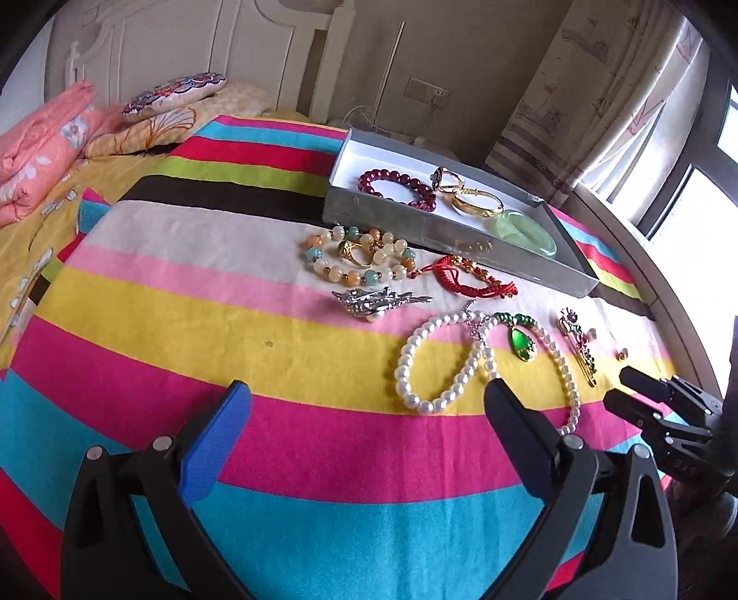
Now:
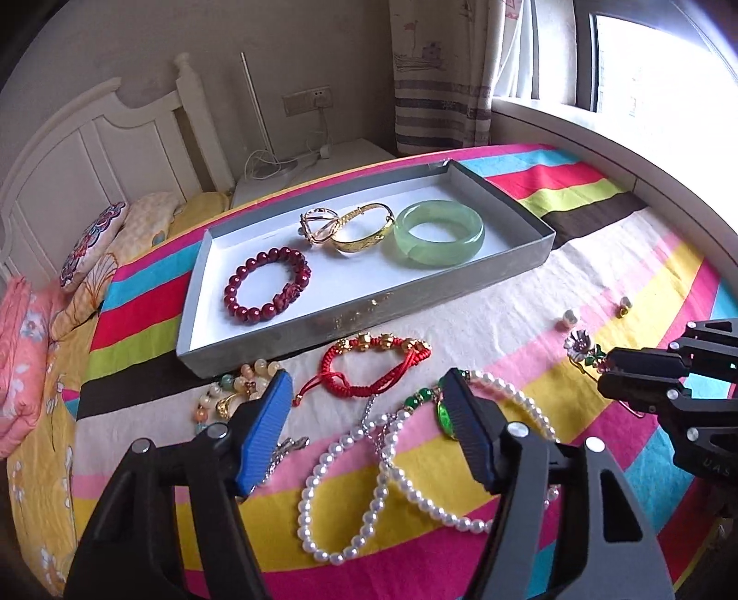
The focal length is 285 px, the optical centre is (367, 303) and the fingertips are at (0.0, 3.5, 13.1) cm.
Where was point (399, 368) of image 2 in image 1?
[497, 290]
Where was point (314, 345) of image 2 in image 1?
[432, 249]
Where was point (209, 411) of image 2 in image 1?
[325, 245]
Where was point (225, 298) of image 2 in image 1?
[360, 181]
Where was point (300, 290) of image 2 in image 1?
[431, 210]
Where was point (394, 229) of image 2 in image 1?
[499, 217]
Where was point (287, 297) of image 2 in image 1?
[420, 208]
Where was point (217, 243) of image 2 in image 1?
[351, 145]
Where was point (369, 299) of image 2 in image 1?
[487, 239]
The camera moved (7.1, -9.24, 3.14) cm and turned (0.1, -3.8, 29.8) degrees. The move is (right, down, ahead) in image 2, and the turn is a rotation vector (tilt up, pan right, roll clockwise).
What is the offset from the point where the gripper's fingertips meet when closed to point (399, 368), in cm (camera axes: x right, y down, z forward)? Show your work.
In image 1: (497, 290)
Lens distortion: small
Corrected for the turn = (497, 290) rotated by (-0.1, 3.8, -29.8) degrees = (495, 220)
Parallax in y = 220 − 368 = -148 px
Pixels from centre = 220 − 303 = -83 px
Depth = (focal length × move down − pixels from centre × move ahead) ÷ parallax = (285 × (-9.24) − (-83) × 3.14) ÷ (-148) = (-2633.4 − (-260.62)) ÷ (-148) = -2372.78 ÷ (-148) = 16.0 cm
Right of the camera = (x − centre x) × depth ÷ focal length = (399 − 367) × 16.0 ÷ 285 = 1.8 cm
Down from the camera = (y − centre y) × depth ÷ focal length = (368 − 303) × 16.0 ÷ 285 = 3.6 cm
Offset = (right, down, depth) − fingertips = (1.8, 3.6, 16.0) − (0.0, 3.5, 13.1) = (1.8, 0.1, 2.9) cm
Between the fingers? no
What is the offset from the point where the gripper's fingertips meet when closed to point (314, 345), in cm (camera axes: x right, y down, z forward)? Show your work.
In image 1: (432, 249)
Lens distortion: small
Corrected for the turn = (432, 249) rotated by (-0.1, 3.8, -29.8) degrees = (415, 218)
Parallax in y = 218 − 345 = -127 px
Pixels from centre = 218 − 303 = -85 px
Depth = (focal length × move down − pixels from centre × move ahead) ÷ parallax = (285 × (-9.24) − (-85) × 3.14) ÷ (-127) = (-2633.4 − (-266.9)) ÷ (-127) = -2366.5 ÷ (-127) = 18.6 cm
Right of the camera = (x − centre x) × depth ÷ focal length = (314 − 367) × 18.6 ÷ 285 = -3.5 cm
Down from the camera = (y − centre y) × depth ÷ focal length = (345 − 303) × 18.6 ÷ 285 = 2.7 cm
Offset = (right, down, depth) − fingertips = (-3.5, 2.7, 18.6) − (0.0, 3.5, 13.1) = (-3.5, -0.8, 5.5) cm
Between the fingers? no
